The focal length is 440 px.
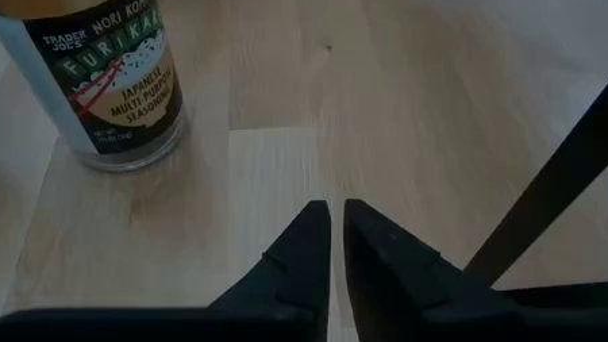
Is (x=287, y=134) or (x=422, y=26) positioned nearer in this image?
(x=287, y=134)

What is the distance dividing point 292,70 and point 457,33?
11.2cm

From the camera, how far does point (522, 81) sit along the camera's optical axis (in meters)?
0.256

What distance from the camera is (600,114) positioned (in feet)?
0.265

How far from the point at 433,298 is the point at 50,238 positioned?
0.181m

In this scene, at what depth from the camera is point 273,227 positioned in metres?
0.198

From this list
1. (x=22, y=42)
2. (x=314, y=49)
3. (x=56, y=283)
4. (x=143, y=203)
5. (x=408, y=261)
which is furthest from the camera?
(x=314, y=49)

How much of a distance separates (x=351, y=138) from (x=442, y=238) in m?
0.066

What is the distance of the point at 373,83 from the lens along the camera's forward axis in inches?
9.86

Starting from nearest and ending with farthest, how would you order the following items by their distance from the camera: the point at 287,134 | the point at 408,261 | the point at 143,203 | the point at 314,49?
1. the point at 408,261
2. the point at 143,203
3. the point at 287,134
4. the point at 314,49

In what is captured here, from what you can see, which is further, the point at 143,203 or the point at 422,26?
the point at 422,26

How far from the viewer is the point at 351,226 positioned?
93 mm

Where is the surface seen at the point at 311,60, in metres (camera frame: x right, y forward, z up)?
(0.004, 0.258, 0.066)

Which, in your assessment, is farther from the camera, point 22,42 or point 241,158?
point 241,158

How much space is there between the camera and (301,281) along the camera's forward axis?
0.067m

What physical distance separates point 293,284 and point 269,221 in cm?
13.5

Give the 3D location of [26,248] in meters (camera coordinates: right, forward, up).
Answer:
(-0.119, 0.187, -0.033)

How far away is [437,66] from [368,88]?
0.047m

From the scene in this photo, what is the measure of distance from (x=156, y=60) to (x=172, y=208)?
0.067 meters

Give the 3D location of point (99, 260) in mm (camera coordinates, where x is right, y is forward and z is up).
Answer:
(-86, 185, -38)

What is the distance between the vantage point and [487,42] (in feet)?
0.900

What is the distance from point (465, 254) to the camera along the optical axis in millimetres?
194

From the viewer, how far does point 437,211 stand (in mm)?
206
